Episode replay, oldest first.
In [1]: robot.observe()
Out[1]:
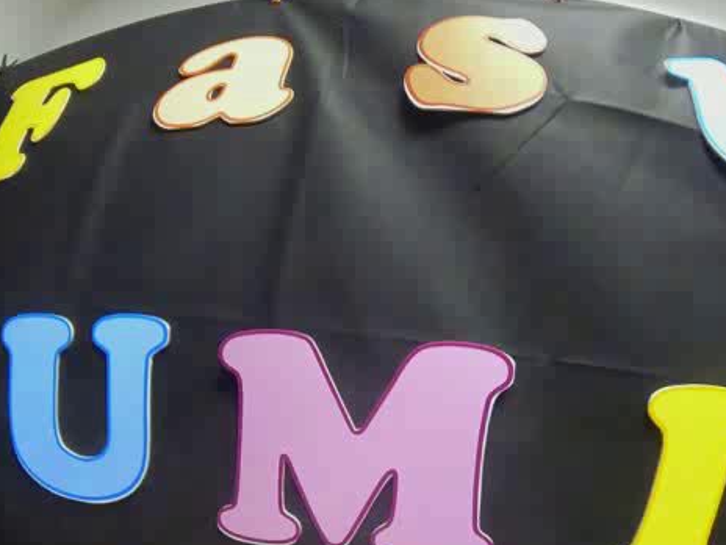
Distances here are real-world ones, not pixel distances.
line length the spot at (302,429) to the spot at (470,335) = 21.7cm
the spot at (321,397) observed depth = 52.6cm
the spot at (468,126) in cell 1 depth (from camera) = 56.2cm
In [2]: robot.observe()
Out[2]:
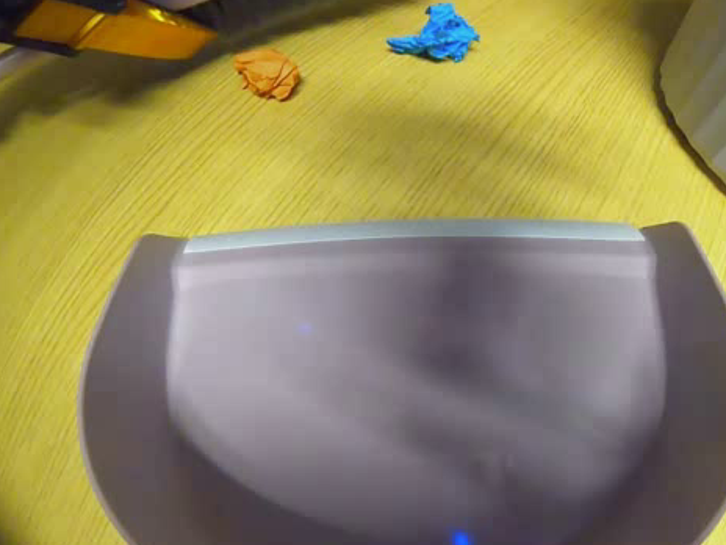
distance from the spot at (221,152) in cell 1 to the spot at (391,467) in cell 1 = 49.9cm
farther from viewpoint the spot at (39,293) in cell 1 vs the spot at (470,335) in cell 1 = the spot at (39,293) in cell 1
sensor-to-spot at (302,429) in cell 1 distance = 52.3cm
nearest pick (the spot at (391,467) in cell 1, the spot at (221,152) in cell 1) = the spot at (391,467) in cell 1
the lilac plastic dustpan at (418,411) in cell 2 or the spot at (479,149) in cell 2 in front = the lilac plastic dustpan at (418,411) in cell 2
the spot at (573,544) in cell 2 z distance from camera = 12.2cm
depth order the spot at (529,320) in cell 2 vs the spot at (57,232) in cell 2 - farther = the spot at (57,232) in cell 2
